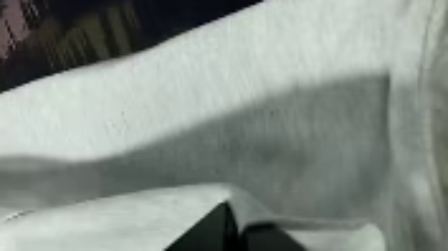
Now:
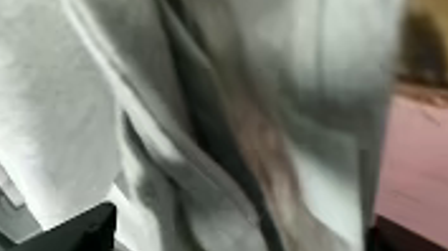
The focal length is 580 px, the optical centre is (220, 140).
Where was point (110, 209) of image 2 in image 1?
on the gripper
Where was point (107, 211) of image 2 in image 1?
on the gripper
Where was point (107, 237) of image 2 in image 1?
on the gripper
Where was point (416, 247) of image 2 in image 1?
on the gripper
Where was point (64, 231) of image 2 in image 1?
on the gripper
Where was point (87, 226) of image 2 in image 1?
on the gripper
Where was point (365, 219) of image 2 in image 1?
on the gripper
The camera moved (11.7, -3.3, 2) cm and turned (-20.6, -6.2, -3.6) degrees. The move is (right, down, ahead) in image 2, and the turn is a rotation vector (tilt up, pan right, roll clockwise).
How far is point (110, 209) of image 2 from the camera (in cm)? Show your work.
Same point in image 1: it moves with the camera, so can't triangulate
Estimated depth ≈ 16.0 cm
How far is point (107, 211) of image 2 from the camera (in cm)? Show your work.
Same point in image 1: it moves with the camera, so can't triangulate
Estimated depth ≈ 15.7 cm
